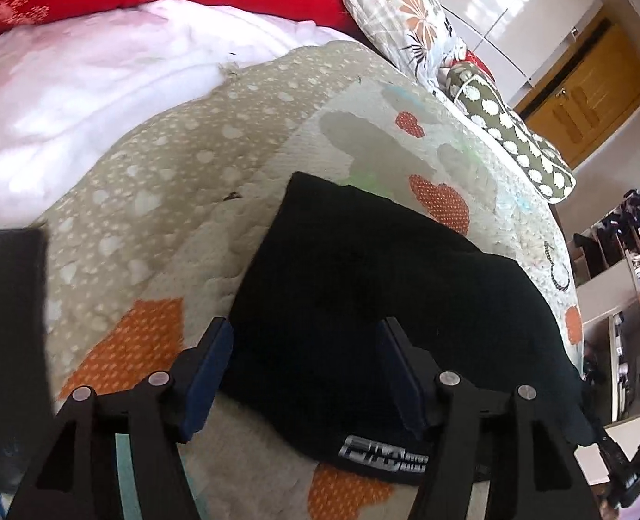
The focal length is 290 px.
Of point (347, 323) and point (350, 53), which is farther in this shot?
point (350, 53)

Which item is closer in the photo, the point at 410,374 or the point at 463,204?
the point at 410,374

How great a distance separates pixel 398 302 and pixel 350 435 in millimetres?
83

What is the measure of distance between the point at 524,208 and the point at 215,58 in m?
0.559

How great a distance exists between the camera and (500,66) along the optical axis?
131.8 cm

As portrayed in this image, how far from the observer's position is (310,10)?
0.400 metres

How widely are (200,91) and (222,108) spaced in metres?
0.033

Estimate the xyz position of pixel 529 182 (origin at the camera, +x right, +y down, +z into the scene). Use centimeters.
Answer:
(50.0, -17.4, 52.3)

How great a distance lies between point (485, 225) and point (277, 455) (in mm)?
341

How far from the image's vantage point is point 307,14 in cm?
41.0

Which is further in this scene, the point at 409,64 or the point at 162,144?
the point at 409,64

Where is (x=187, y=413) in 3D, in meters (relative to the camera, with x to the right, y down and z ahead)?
(-0.035, 0.042, 0.063)

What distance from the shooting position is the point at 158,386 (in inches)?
2.62

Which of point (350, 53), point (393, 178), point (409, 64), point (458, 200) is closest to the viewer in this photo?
point (393, 178)

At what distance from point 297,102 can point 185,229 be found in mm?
193

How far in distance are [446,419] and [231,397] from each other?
11.1cm

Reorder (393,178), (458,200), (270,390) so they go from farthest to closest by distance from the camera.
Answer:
(458,200)
(393,178)
(270,390)

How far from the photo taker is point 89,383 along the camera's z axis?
3.90 inches

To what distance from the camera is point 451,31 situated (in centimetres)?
52.7

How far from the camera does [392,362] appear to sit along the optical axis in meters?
0.097

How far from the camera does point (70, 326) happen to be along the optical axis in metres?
0.107

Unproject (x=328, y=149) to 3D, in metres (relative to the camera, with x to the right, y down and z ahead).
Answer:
(0.009, -0.103, 0.253)

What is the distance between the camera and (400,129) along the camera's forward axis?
0.328 m
